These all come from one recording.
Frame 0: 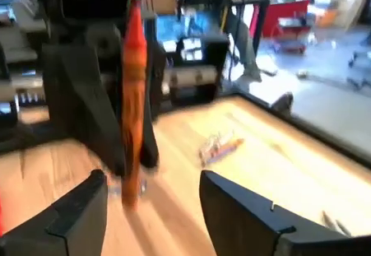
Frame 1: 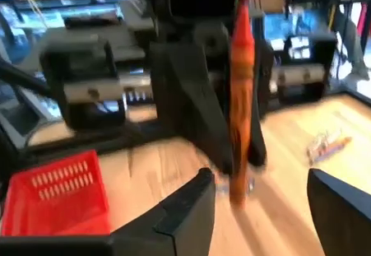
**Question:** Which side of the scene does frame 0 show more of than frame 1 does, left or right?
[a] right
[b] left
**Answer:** a

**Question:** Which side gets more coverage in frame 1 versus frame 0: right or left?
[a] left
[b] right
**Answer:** a

